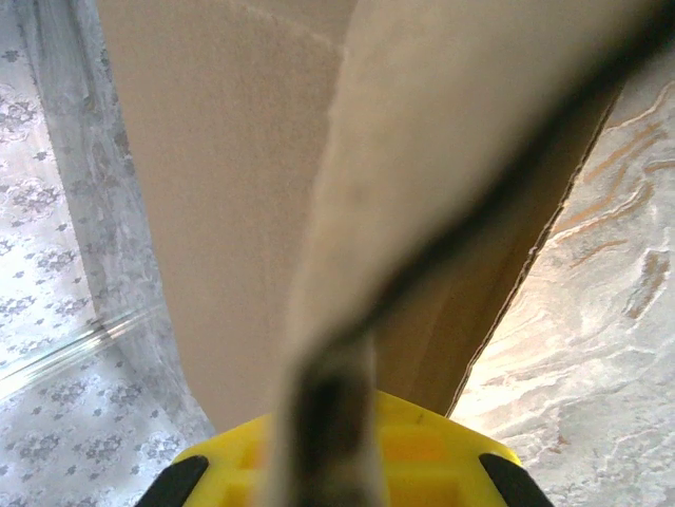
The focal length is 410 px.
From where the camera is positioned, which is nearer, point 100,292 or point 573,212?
point 573,212

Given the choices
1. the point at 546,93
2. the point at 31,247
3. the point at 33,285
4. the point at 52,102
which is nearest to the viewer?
the point at 546,93

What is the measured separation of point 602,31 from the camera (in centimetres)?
10.3

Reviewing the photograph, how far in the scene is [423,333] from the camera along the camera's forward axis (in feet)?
0.543

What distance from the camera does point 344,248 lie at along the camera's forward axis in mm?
149

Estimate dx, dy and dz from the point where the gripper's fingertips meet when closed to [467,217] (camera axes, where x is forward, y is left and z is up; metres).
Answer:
(0.047, -0.043, 0.048)

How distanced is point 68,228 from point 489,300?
0.605 metres

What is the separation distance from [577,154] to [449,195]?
0.039 metres

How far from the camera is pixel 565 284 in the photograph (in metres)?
0.137

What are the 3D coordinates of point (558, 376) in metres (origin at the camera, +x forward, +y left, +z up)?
(0.152, -0.082, -0.046)

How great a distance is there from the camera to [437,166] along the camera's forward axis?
0.134 m

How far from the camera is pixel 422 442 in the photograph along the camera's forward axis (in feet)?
0.233

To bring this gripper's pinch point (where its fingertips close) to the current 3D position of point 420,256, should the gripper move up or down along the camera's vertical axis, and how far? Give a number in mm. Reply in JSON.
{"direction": "up", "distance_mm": 35}

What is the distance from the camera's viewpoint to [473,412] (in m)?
0.190

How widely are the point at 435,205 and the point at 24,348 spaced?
760 mm

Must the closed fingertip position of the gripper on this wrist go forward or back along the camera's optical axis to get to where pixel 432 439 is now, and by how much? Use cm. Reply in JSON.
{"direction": "back", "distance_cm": 2.4}

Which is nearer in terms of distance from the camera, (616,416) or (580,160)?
(580,160)

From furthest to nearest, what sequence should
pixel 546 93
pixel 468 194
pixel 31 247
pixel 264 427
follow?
pixel 31 247 > pixel 468 194 > pixel 546 93 > pixel 264 427

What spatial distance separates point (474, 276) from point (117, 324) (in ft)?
2.084

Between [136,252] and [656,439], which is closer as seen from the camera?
[656,439]

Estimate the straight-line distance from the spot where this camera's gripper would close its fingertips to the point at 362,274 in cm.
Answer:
6.3

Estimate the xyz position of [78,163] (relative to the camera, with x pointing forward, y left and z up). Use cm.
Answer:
(44.3, 28.3, 9.8)

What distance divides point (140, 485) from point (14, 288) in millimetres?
339

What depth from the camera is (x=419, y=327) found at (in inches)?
6.44

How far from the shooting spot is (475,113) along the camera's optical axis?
0.408 ft

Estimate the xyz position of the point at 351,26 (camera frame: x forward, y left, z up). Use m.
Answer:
(0.127, -0.004, 0.071)

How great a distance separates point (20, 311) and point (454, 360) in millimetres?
673
